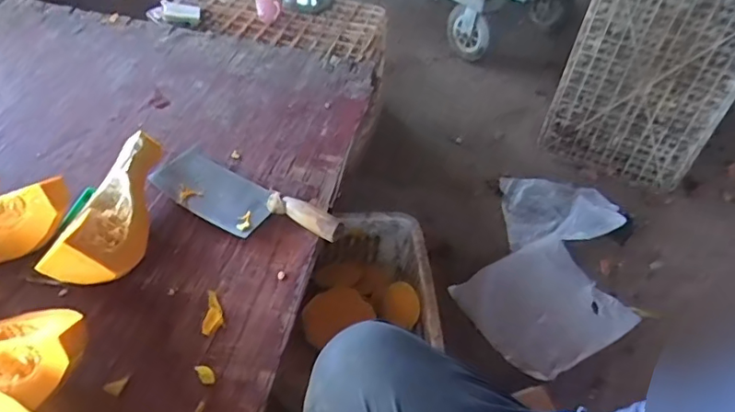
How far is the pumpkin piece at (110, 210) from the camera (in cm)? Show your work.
Edges: (159, 143), (59, 281)
True size ≈ 21.3 cm
Apparent size = √((159 - 59)² + (281 - 143)²) = 170 px
Focal length ≈ 550 px
Depth = focal length × true size / apparent size = 550 × 21.3 / 170 = 68.9 cm
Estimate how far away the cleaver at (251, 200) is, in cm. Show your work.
Edges: (172, 159), (333, 241)
True size ≈ 24.5 cm
Apparent size = √((333 - 172)² + (241 - 159)²) = 181 px
Depth = focal length × true size / apparent size = 550 × 24.5 / 181 = 74.4 cm
